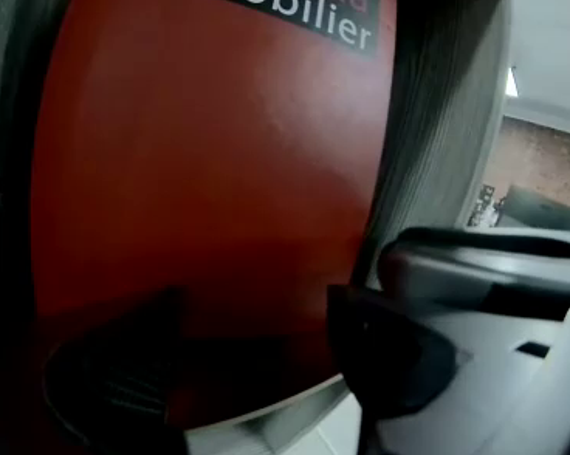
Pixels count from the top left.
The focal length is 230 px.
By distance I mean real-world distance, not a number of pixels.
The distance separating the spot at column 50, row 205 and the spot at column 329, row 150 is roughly 0.128 m.
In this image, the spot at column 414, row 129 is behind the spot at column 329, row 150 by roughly 0.040 m.
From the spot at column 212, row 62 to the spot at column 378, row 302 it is 0.108 m.
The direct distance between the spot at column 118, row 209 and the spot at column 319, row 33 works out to 0.120 m.
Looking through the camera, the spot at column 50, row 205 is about 0.067 m away.
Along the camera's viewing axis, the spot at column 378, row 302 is 0.079 m out.
